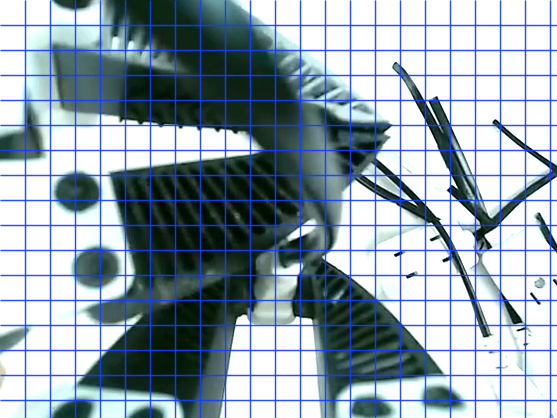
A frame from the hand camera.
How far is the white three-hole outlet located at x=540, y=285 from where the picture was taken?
Approx. 208 mm.
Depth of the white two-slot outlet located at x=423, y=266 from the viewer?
Approx. 215 mm.
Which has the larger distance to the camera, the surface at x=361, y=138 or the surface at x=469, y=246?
The surface at x=469, y=246.
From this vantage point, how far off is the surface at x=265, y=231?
Approx. 76 mm.
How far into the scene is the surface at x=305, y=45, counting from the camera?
Approx. 294 mm.
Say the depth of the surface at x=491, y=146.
Approx. 272 mm.
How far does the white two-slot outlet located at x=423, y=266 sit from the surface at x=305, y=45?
Approx. 168 mm.
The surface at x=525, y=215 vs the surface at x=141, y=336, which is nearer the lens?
The surface at x=141, y=336.
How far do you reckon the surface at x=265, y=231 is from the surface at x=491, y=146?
Approx. 243 mm.
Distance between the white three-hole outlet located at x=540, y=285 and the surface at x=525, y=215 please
Approx. 60 mm.
